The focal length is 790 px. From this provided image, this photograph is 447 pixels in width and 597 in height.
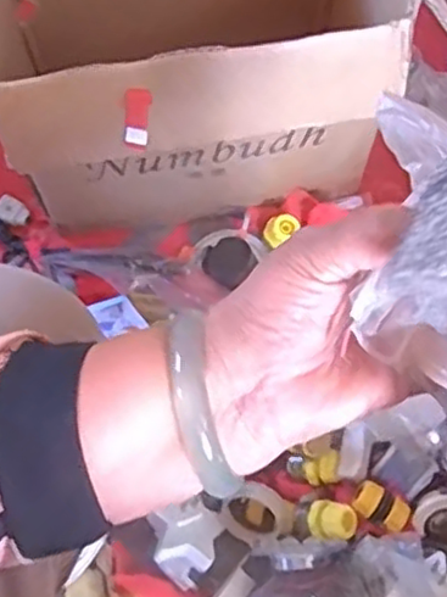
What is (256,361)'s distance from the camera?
0.301m

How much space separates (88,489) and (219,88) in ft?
1.381

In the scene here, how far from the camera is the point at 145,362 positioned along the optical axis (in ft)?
1.017

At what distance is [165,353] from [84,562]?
54.1cm

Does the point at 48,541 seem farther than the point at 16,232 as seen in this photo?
No

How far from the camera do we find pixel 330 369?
1.016 ft

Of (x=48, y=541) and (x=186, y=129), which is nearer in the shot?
(x=48, y=541)

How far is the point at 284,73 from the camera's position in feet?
2.107

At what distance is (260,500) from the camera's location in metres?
0.784

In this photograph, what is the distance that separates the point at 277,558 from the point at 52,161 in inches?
16.19

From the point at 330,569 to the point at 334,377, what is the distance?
44.8 cm

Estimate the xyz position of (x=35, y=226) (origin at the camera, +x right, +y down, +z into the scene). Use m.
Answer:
(-0.218, -0.085, 0.911)

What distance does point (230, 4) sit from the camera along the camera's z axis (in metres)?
0.872

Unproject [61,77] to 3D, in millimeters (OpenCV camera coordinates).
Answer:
(-128, -175, 613)

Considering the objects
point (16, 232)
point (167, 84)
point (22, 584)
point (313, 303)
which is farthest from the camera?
point (16, 232)

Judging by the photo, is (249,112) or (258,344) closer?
(258,344)

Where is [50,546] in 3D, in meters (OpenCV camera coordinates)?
(-0.069, 0.098, 0.320)

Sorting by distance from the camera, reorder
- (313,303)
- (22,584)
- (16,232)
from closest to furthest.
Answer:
(313,303), (22,584), (16,232)

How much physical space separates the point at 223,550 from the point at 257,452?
19.72 inches

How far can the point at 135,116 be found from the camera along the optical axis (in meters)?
0.649

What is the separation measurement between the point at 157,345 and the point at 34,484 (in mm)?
69

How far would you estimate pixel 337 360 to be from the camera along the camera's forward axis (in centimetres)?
31.1

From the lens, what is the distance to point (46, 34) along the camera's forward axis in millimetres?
849
